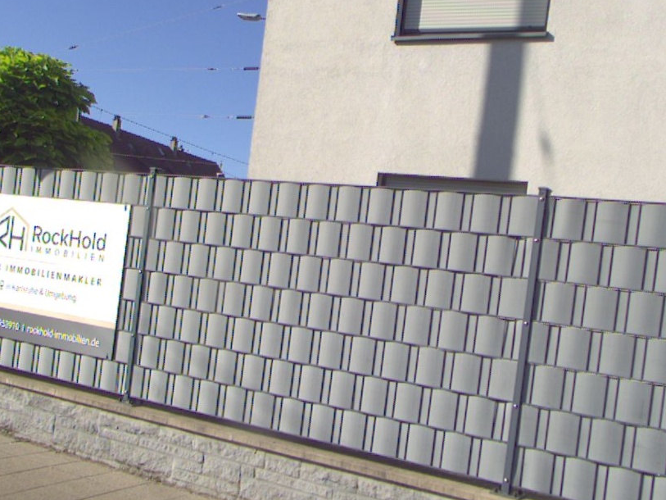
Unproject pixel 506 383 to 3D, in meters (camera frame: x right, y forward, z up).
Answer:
(0.86, 4.03, -0.64)

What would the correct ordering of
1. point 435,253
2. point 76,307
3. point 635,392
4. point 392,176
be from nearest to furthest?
point 635,392, point 435,253, point 76,307, point 392,176

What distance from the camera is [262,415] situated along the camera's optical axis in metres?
4.66

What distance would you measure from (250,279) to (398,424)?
4.02 feet

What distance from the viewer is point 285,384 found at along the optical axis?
4627mm

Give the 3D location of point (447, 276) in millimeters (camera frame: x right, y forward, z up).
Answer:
(594, 4242, -136)

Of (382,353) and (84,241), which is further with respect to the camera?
(84,241)

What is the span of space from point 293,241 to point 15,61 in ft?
18.0

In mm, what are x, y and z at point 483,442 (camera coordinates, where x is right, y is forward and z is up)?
(752, 4031, -928)

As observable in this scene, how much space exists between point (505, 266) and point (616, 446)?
0.98 meters

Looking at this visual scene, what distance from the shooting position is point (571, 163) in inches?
347

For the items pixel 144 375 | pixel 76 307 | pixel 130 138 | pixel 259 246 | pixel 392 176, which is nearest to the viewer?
pixel 259 246

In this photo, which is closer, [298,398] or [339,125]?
[298,398]

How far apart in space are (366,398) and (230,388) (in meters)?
0.87

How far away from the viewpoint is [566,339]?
396 cm

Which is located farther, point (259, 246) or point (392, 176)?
point (392, 176)

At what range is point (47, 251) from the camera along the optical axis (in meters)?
5.64

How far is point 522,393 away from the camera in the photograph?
402cm

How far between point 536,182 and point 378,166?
1844 millimetres

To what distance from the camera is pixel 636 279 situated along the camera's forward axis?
3822 mm

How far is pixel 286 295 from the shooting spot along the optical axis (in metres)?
4.68

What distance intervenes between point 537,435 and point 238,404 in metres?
1.76

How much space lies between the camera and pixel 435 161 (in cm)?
943
